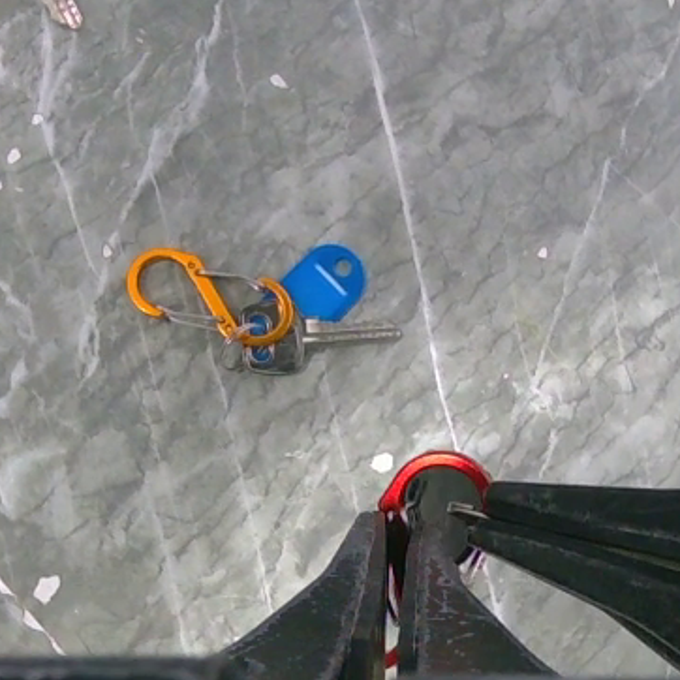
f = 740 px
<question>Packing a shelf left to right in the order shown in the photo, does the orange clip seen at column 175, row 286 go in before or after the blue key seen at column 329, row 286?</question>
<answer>before</answer>
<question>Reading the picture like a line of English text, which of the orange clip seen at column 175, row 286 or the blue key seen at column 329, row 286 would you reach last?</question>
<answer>the blue key</answer>
